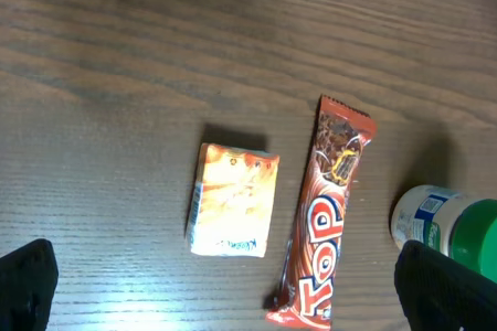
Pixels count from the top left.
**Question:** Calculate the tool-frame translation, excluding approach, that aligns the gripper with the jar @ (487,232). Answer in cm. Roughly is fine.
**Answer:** right 17, down 9

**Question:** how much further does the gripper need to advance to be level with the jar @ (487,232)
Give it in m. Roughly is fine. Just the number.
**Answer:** 0.11

